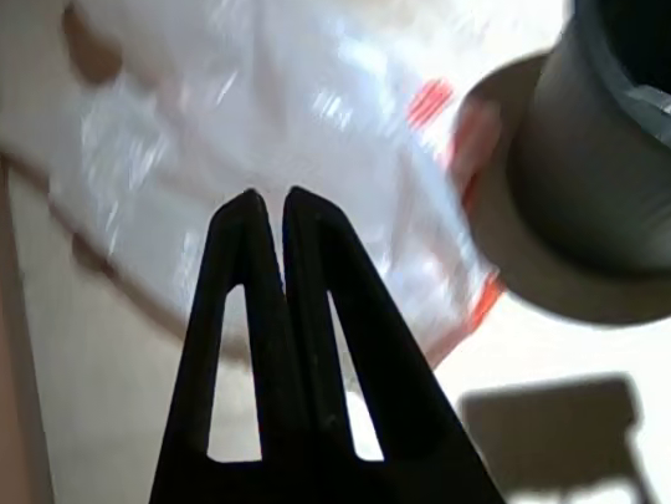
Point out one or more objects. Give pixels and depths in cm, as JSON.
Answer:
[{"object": "new bag", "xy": [255, 106], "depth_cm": 62.6}]

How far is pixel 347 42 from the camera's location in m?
0.725

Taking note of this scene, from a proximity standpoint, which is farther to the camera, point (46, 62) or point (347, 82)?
point (46, 62)

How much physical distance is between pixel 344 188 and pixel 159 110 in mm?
198

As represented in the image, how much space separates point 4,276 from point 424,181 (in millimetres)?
371

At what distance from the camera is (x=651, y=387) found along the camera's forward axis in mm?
757

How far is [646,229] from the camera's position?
645 millimetres

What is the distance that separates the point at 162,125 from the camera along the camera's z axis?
26.89 inches

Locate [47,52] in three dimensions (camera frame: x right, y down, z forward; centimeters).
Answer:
(-31.3, -21.4, 84.3)

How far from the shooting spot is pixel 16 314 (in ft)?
2.284

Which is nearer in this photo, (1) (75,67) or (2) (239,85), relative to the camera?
(2) (239,85)

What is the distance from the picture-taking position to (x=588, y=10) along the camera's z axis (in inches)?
21.49

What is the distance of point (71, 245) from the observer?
757 millimetres

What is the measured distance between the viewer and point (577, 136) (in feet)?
1.994

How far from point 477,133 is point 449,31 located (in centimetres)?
13.2

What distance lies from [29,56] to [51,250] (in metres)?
0.233

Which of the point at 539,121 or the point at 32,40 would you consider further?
the point at 32,40

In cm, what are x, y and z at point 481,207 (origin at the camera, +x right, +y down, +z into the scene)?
(13.0, -4.2, 80.6)
